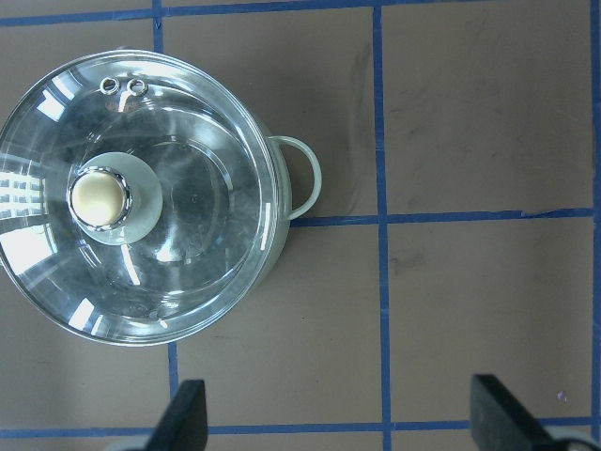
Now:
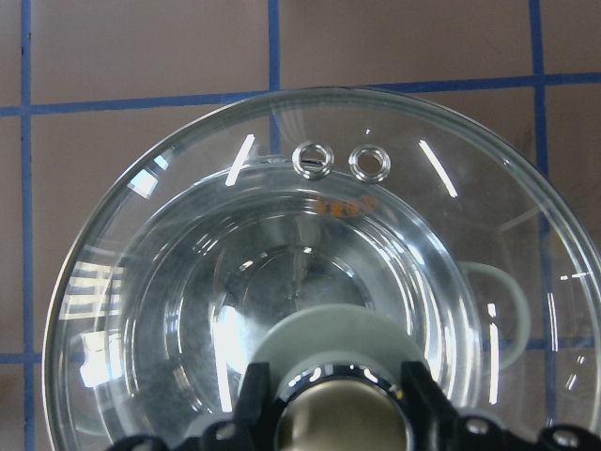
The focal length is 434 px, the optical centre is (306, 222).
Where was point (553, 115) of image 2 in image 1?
[388, 30]
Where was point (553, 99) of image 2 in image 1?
[388, 17]
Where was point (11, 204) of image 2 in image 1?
out of view
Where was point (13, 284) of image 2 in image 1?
out of view
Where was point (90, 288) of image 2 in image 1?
out of view
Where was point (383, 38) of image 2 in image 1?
out of view
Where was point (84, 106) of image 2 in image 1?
out of view
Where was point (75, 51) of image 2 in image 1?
out of view
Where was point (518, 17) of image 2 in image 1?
out of view
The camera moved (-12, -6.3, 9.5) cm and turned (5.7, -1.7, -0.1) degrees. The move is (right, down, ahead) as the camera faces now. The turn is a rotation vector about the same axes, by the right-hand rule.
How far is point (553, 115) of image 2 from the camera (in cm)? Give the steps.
In image 1: (388, 30)
Lens distortion: small
Without the rotation = (388, 30) rotated by (-5.7, 1.7, 0.1) degrees = (398, 79)
Parallax in x = 398 − 553 = -155 px
Pixels from centre = 398 − 306 = 92 px
Depth = (focal length × move right − pixels from centre × move ahead) / parallax = (434 × (-12) − 92 × 9.5) / (-155) = (-5208 − 874) / (-155) = -6082 / (-155) = 39.2 cm
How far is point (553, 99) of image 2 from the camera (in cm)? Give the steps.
In image 1: (388, 17)
Lens distortion: small
Without the rotation = (388, 17) rotated by (-5.7, 1.7, 0.1) degrees = (398, 67)
Parallax in x = 398 − 553 = -155 px
Pixels from centre = 398 − 306 = 92 px
Depth = (focal length × move right − pixels from centre × move ahead) / parallax = (434 × (-12) − 92 × 9.5) / (-155) = (-5208 − 874) / (-155) = -6082 / (-155) = 39.2 cm
